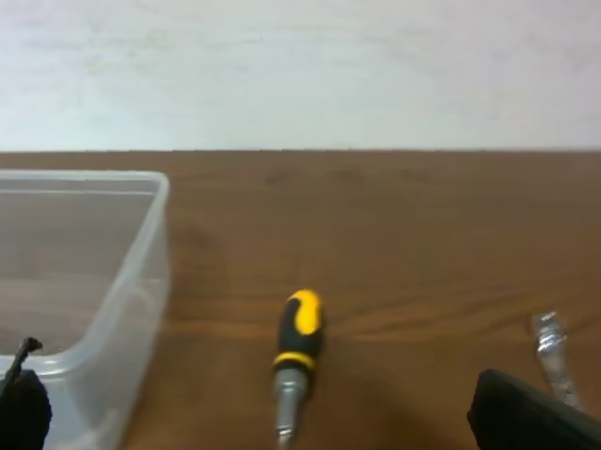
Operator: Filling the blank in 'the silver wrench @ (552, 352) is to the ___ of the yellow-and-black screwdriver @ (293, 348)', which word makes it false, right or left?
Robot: Left.
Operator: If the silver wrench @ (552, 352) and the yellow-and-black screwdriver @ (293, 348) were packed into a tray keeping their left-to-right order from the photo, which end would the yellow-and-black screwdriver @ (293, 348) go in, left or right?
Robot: Left.
